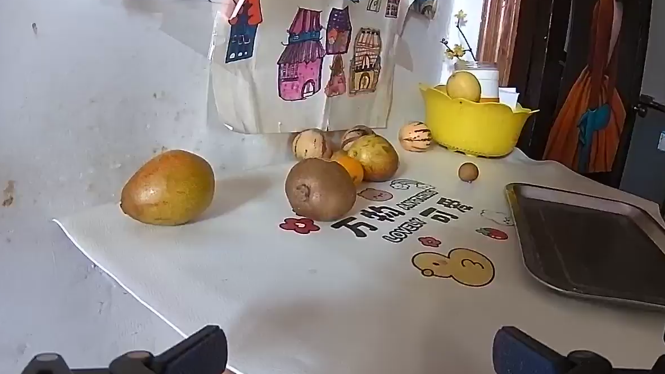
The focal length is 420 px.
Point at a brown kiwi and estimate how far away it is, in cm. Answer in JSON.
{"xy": [320, 189], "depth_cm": 31.3}
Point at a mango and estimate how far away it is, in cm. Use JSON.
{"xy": [168, 188], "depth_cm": 26.1}
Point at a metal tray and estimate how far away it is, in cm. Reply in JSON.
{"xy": [604, 249], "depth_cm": 36.9}
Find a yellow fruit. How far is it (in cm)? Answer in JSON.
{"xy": [463, 86], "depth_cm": 60.6}
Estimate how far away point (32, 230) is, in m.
0.246
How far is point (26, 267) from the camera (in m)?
0.247
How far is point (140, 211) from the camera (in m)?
0.260
